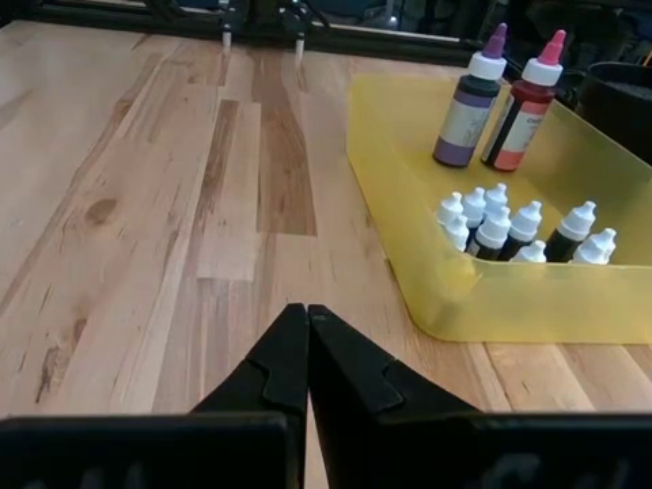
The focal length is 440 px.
(1) which way from the dark pot at (648,127) is the gripper in the image, left or right?
A: right
B: left
Solution: B: left
(2) On which side of the gripper does the translucent yellow tray at (476,299) appear in the picture, right or left?
A: left
B: right
Solution: B: right
(3) To drag the translucent yellow tray at (476,299) across to the dark pot at (648,127), does it go up or down in the image?
A: up
B: down
Solution: A: up
